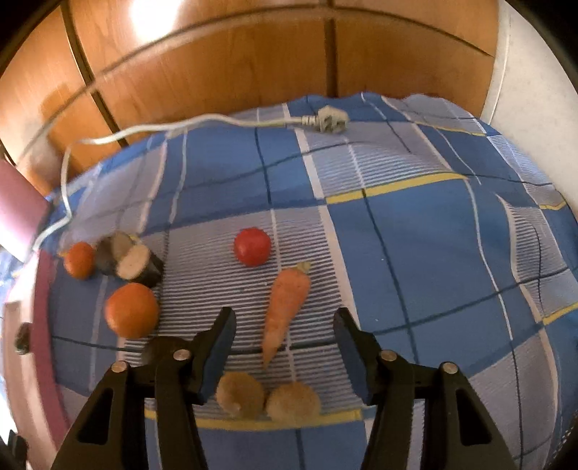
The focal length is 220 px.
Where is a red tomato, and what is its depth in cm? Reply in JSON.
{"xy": [252, 246], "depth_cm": 14.2}
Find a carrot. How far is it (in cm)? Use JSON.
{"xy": [285, 307], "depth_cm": 12.4}
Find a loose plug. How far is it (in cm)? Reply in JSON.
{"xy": [327, 121], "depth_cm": 21.2}
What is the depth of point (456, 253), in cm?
13.9
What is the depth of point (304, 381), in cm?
11.1
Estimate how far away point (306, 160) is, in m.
0.181
